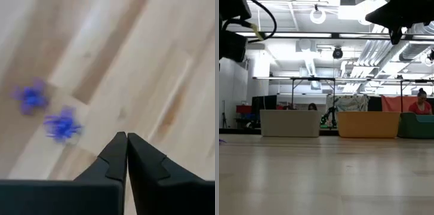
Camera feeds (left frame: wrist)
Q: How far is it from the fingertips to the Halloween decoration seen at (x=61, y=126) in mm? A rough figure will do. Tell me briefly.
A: About 92 millimeters from the Halloween decoration seen at (x=61, y=126).
